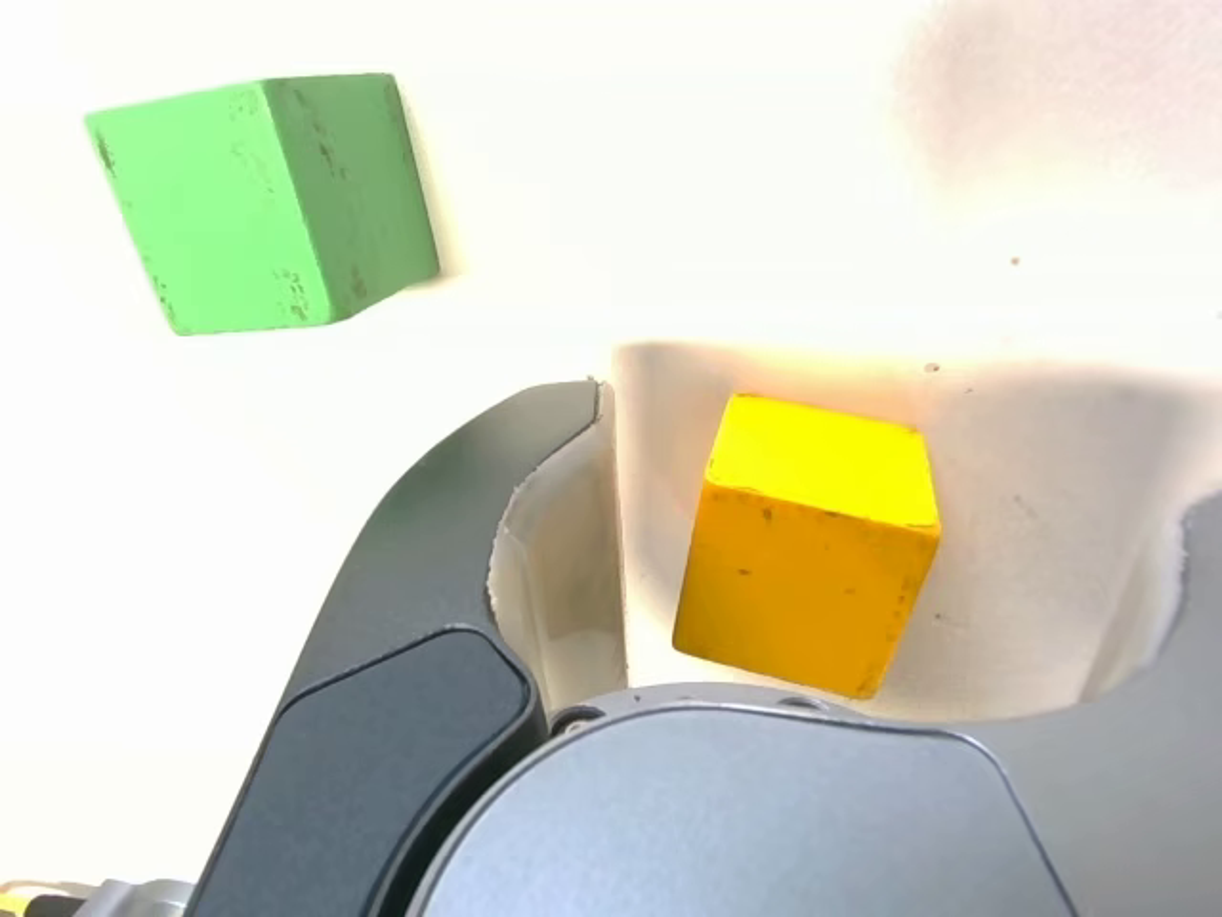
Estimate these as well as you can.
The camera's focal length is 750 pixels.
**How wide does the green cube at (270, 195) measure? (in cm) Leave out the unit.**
5

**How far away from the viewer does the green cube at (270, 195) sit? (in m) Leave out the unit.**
0.12

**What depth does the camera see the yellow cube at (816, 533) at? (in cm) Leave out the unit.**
12

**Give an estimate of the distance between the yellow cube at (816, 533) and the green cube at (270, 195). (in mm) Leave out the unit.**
106

